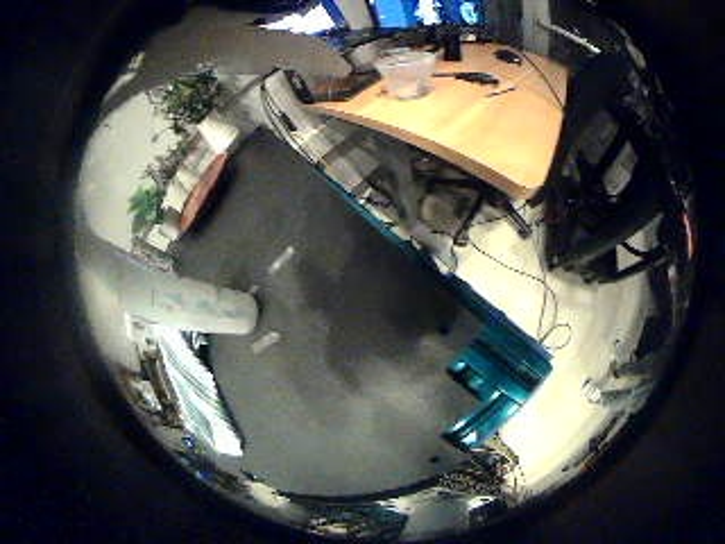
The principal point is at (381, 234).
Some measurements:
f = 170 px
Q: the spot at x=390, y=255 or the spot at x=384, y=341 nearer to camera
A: The spot at x=384, y=341.
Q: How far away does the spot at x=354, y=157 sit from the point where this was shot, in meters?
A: 0.932 m.
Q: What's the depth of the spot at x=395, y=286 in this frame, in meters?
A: 0.136 m.
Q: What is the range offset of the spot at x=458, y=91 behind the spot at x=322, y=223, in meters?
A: 0.088 m.
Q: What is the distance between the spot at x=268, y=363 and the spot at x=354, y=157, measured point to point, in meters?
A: 0.982 m.
